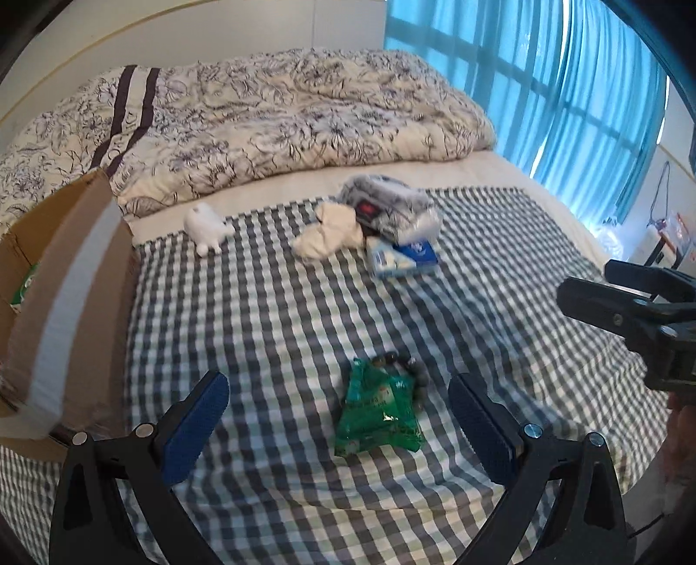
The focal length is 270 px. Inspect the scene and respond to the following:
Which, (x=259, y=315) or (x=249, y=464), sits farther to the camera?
(x=259, y=315)

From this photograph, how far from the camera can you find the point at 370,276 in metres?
0.29

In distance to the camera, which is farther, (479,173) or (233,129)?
(479,173)

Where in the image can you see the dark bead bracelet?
(407, 367)

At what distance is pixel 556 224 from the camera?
0.38 m

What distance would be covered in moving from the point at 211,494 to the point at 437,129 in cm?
66.7

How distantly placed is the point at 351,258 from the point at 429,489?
0.806 feet

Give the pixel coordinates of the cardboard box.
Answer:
(65, 278)

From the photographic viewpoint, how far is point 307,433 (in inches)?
7.23

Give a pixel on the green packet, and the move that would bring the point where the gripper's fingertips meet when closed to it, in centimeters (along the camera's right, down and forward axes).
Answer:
(377, 411), offset (2.7, 4.0, 3.4)

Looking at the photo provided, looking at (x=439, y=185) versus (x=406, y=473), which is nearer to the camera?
(x=406, y=473)

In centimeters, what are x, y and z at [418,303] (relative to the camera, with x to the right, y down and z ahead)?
(8.1, 0.6, 26.1)

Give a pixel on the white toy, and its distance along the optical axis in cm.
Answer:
(207, 226), 29.7 cm

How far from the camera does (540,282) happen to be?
0.29 metres

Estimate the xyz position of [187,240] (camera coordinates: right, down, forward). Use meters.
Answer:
(-0.205, -0.079, 0.321)

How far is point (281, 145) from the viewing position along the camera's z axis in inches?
15.65

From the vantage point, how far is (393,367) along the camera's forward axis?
0.727 ft

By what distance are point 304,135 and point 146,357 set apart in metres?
0.41

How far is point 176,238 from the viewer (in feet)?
1.06

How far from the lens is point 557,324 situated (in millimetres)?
245

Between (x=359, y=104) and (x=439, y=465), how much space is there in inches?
24.98
